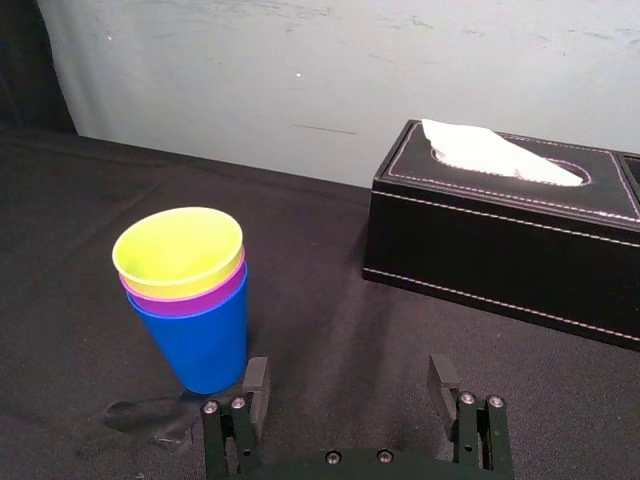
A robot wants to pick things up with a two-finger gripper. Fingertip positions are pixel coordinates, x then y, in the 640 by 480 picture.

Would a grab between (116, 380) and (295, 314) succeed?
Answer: No

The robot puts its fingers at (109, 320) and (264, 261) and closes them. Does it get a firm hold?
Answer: Yes

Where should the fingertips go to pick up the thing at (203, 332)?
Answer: [[107, 303], [262, 262]]

